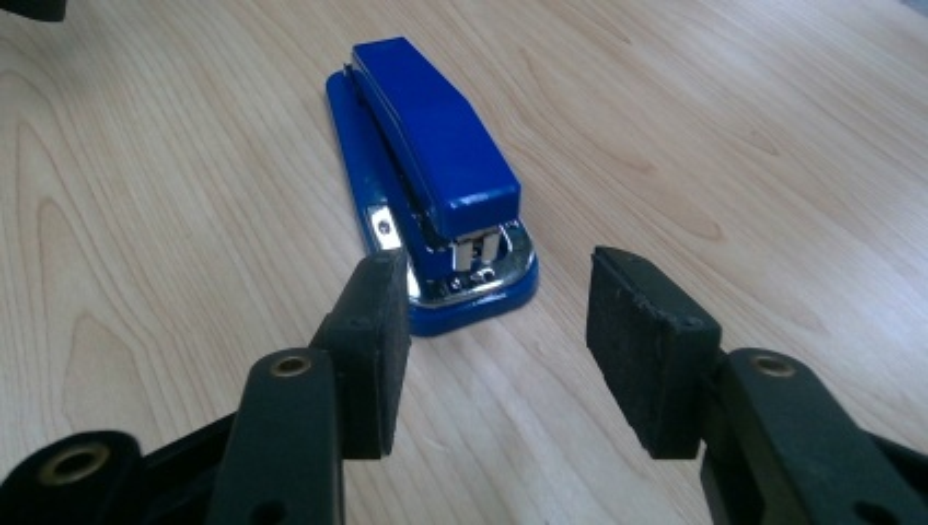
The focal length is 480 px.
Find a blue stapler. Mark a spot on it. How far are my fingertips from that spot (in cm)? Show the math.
Where the fingertips would meet: pixel (500, 289), depth ≈ 11.2 cm
Blue stapler: pixel (436, 189), depth ≈ 12.6 cm
Ahead = object depth - fingertip depth = 12.6 - 11.2 = 1.4 cm
Right of the fingertips ≈ -1.6 cm
Down from the fingertips ≈ -2.6 cm
Straight-line distance = √(ahead² + right² + down²) = √(1.4² + (-1.6)² + (-2.6)²) = 3.4 cm
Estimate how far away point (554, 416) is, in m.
0.156
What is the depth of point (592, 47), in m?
0.259
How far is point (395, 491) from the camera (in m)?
0.142
